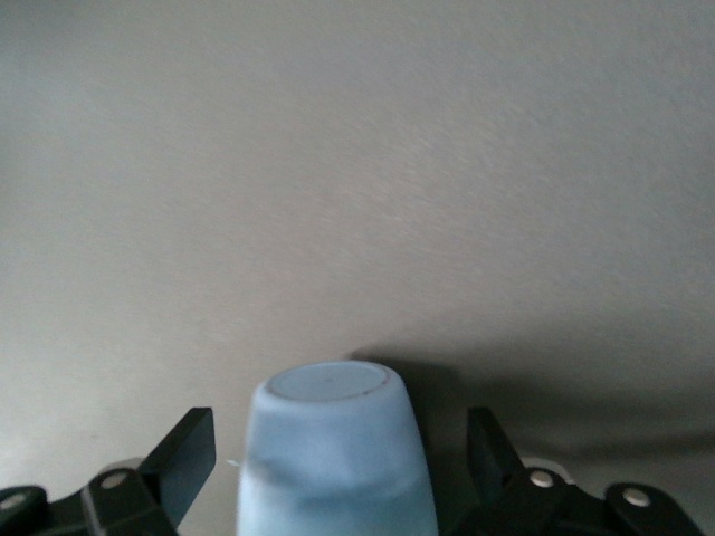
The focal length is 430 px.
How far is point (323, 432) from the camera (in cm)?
13.4
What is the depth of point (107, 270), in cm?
28.4
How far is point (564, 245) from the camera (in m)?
0.131
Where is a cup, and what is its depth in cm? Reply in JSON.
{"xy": [333, 466], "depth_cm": 13.0}
